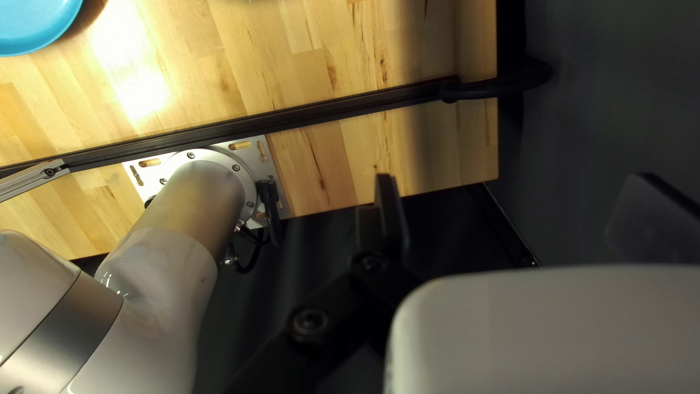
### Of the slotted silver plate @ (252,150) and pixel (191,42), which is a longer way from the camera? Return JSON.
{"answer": "slotted silver plate @ (252,150)"}

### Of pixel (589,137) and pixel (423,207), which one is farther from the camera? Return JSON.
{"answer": "pixel (423,207)"}

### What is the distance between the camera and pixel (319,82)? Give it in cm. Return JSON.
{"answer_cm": 44.6}

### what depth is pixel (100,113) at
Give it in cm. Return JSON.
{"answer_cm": 46.0}

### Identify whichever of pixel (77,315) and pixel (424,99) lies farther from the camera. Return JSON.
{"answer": "pixel (424,99)"}

